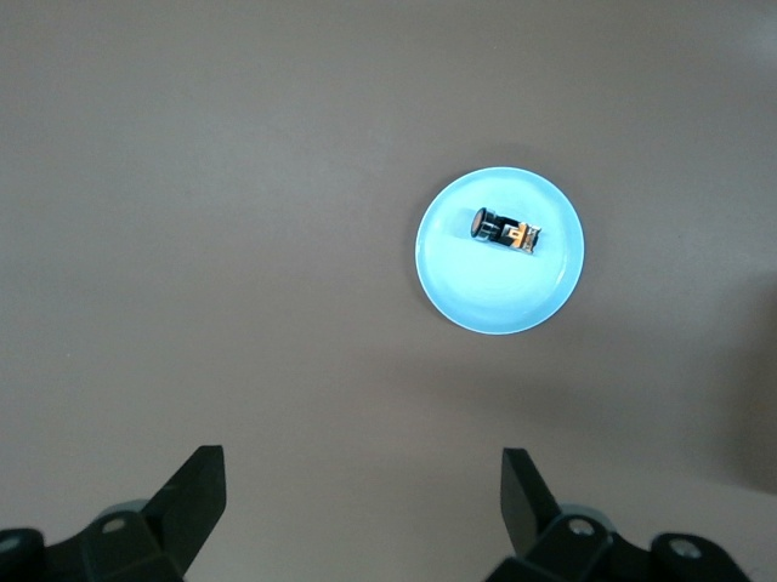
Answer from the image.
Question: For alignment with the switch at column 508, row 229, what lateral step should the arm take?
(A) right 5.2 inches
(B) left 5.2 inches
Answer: (A) right 5.2 inches

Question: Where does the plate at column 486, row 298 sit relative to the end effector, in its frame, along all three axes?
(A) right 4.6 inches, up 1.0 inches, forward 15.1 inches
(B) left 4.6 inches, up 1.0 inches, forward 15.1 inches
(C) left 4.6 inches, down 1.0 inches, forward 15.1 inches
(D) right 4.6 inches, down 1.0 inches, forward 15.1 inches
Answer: (A) right 4.6 inches, up 1.0 inches, forward 15.1 inches

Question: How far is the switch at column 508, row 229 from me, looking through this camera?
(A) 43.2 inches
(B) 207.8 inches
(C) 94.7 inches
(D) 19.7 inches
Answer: (D) 19.7 inches

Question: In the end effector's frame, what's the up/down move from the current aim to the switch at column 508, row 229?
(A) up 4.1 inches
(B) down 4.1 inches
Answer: (A) up 4.1 inches

